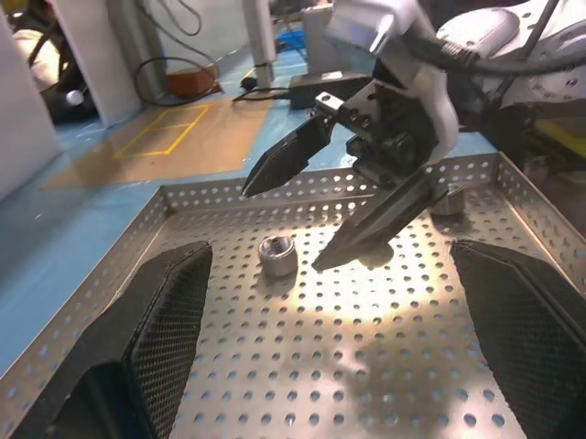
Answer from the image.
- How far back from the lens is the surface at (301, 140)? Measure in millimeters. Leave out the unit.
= 229
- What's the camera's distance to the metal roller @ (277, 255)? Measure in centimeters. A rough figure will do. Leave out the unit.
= 32
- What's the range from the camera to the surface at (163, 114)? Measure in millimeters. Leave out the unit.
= 845
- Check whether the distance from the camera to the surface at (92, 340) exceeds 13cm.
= no
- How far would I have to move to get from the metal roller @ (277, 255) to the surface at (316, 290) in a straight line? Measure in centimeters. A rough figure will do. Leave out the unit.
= 4
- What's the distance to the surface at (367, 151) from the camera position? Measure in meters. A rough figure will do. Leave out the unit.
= 0.22
